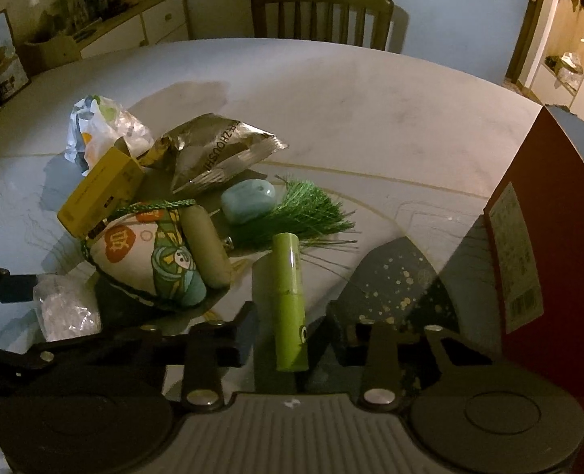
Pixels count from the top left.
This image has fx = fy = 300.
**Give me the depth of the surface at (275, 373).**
145 millimetres

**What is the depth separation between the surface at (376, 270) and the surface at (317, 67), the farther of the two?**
151 millimetres

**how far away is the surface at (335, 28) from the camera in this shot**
810 millimetres

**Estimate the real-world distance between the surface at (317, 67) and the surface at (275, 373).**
338 millimetres

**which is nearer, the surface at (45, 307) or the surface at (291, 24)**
the surface at (45, 307)

